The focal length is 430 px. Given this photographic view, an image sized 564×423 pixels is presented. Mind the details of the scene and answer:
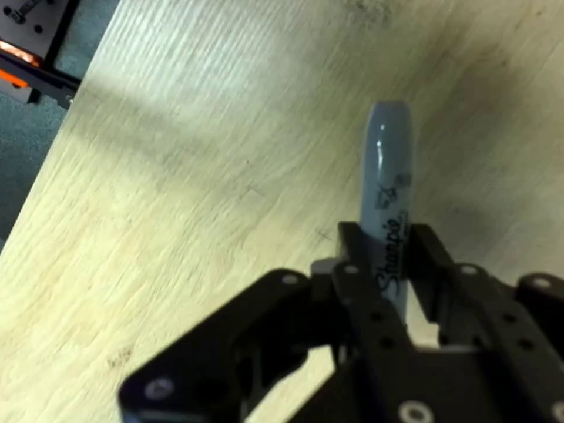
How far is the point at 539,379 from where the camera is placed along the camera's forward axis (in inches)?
2.94

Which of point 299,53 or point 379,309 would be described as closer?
point 379,309

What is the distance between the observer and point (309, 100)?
0.962 feet

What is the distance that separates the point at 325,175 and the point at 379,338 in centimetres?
22.9

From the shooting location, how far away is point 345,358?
10.3cm

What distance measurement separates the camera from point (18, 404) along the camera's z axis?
39.2 centimetres

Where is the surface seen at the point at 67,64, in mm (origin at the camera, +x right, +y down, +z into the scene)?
(-173, -119, 355)

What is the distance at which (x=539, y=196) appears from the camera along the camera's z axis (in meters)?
0.313

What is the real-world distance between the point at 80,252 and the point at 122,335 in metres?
0.080

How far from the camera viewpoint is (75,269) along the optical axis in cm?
34.3

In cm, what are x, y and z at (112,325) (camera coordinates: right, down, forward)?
(-13.9, 9.4, 36.1)

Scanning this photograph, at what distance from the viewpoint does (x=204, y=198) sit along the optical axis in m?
0.320

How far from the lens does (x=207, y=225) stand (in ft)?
1.075

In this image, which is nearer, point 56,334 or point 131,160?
point 131,160

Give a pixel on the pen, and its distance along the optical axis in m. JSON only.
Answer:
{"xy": [388, 155], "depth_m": 0.152}

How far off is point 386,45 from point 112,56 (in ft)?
0.586

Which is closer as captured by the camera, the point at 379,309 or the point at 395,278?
the point at 379,309
